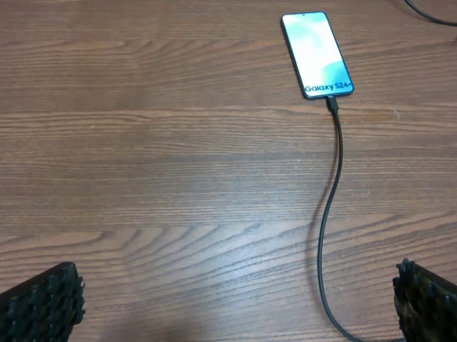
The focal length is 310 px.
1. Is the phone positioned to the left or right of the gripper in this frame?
right
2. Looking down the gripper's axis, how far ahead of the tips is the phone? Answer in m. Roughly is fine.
0.39
